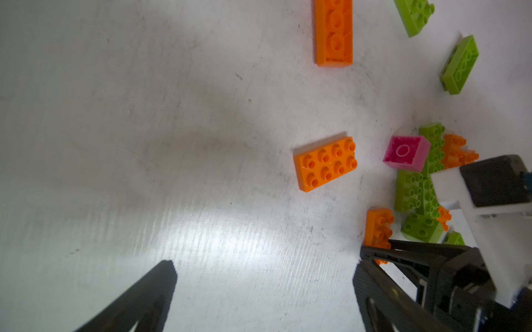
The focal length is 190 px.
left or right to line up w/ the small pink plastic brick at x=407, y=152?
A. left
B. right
B
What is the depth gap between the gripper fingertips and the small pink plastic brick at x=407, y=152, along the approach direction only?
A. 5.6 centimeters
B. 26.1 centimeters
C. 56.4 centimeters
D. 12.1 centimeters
D
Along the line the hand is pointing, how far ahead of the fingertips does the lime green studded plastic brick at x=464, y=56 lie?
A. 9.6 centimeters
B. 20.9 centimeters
B
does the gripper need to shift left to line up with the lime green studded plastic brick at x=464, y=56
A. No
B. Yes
A
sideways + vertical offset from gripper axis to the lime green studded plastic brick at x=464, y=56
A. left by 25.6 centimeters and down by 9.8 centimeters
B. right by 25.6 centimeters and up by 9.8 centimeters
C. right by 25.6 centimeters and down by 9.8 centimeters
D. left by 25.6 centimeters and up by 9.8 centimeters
B
